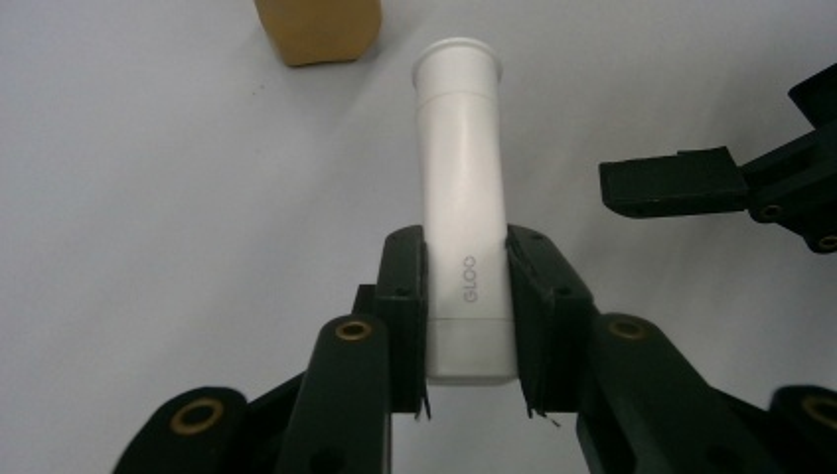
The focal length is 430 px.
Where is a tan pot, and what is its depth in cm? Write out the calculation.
Location: (318, 28)
Endpoints: (267, 33), (378, 33)
Apparent span = 378 − 267 = 111 px
Real span ≈ 5.9 cm
Depth = focal length × real span / apparent span = 430 × 5.9 / 111 = 22.9 cm
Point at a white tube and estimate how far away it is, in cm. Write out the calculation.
Location: (460, 198)
Endpoints: (425, 214), (504, 209)
Apparent span = √((504 − 425)² + (214 − 209)²) = 79 px
Real span ≈ 1.6 cm
Depth = focal length × real span / apparent span = 430 × 1.6 / 79 = 8.7 cm
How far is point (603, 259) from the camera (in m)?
0.210
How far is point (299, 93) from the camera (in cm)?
23.9
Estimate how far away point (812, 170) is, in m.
0.120
